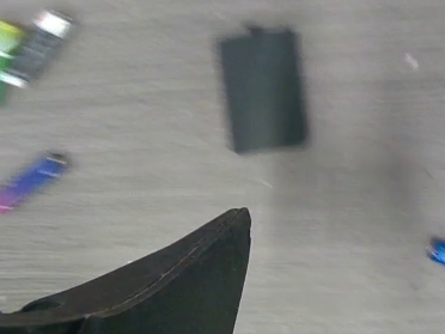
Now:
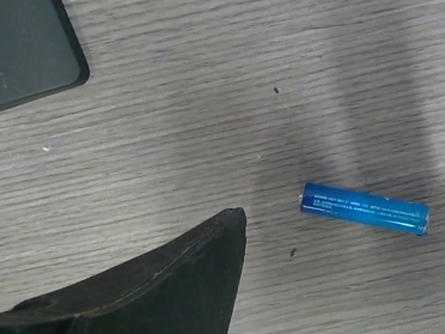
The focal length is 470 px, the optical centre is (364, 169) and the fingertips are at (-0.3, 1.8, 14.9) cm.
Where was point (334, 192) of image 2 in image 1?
out of view
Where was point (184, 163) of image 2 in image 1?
[358, 211]
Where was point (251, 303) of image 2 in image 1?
[377, 318]
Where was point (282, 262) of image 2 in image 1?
[406, 293]
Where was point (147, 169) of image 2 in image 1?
[334, 211]
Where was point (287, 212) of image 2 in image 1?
[417, 257]
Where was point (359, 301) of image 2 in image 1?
out of view
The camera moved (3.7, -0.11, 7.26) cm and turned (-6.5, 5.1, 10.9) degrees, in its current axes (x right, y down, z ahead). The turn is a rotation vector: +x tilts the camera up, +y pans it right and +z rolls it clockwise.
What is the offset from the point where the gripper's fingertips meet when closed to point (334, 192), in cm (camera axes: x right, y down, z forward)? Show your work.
In image 1: out of view, so can't triangulate
Depth by eye ~ 15.2 cm
Right of the camera = (x - centre x) * depth / focal length = (334 - 364) * 15.2 / 470 = -1.0 cm
Down from the camera = (y - centre y) * depth / focal length = (192 - 169) * 15.2 / 470 = 0.7 cm
Offset = (right, down, depth) - fingertips = (-1.0, 0.7, 15.2) - (-0.3, 1.8, 14.9) = (-0.7, -1.1, 0.3) cm
Between the fingers? maybe
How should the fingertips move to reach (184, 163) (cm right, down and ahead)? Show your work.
In image 1: (358, 211)
Lens distortion: small
With the camera's turn undone = (358, 211) rotated by (6.5, -5.1, -10.9) degrees = (319, 162)
Parallax in x = 319 - 184 = 135 px
Pixels from centre = 319 - 364 = -45 px
Depth = (focal length * move right - pixels from centre * move ahead) / parallax = (470 * 3.7 - (-45) * 7.26) / 135 = (1739 - (-326.7)) / 135 = 2065.7 / 135 = 15.3 cm
Right of the camera = (x - centre x) * depth / focal length = (184 - 364) * 15.3 / 470 = -5.9 cm
Down from the camera = (y - centre y) * depth / focal length = (163 - 169) * 15.3 / 470 = -0.2 cm
Offset = (right, down, depth) - fingertips = (-5.9, -0.2, 15.3) - (-0.3, 1.8, 14.9) = (-5.6, -2.0, 0.4) cm
Between the fingers? no
